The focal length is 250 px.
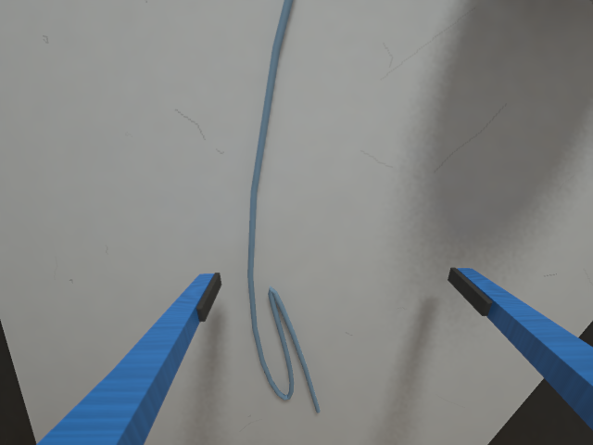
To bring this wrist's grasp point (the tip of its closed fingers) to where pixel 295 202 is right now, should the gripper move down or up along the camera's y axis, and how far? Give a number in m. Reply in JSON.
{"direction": "up", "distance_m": 0.034}

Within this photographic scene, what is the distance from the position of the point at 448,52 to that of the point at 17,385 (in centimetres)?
30.5

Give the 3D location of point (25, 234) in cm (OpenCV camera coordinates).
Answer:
(-13.4, 0.6, 12.2)

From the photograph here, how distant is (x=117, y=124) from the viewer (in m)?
0.103

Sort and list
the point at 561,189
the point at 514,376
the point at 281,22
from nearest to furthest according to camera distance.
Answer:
the point at 281,22 < the point at 561,189 < the point at 514,376

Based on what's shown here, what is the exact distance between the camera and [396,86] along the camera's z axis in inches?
3.83

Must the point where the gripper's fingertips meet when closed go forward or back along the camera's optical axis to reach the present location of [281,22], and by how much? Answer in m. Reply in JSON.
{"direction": "back", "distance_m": 0.027}

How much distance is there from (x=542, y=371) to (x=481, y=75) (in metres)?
0.104

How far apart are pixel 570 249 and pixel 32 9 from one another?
251 millimetres

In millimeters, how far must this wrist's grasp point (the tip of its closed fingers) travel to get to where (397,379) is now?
100

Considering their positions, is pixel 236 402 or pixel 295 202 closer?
pixel 295 202

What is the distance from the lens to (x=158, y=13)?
0.292 ft

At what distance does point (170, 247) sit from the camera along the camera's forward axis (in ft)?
0.408

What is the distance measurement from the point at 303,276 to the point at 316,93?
86mm

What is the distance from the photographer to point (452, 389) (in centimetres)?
16.2

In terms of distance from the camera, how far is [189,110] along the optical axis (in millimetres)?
101

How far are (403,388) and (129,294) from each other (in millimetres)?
178

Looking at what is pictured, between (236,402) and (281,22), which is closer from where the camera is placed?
(281,22)

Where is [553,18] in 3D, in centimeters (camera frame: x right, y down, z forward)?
(9.3, -7.4, 8.9)

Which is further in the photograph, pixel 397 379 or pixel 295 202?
pixel 397 379

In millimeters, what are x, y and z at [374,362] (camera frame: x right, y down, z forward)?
(49, 86, 153)

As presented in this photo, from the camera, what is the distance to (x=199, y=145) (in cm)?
10.6

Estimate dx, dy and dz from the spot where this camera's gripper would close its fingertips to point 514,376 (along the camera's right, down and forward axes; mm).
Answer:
(121, 73, 42)

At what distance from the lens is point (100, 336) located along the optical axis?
147mm

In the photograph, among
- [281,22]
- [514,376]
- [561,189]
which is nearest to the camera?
[281,22]

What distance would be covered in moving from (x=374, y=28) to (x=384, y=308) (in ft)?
0.425

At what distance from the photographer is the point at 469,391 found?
6.39 inches
